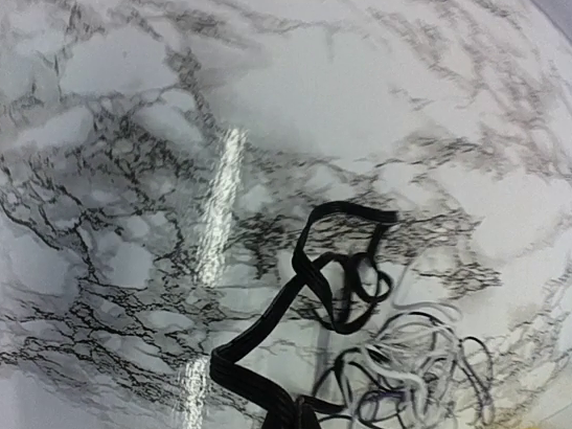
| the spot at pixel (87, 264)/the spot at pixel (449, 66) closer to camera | spot at pixel (87, 264) |
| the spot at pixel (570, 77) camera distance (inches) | 12 |
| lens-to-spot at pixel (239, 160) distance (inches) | 7 |
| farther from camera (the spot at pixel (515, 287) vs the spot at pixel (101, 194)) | spot at pixel (515, 287) |
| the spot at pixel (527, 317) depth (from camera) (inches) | 10 |
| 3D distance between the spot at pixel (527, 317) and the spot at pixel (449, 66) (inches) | 9 |
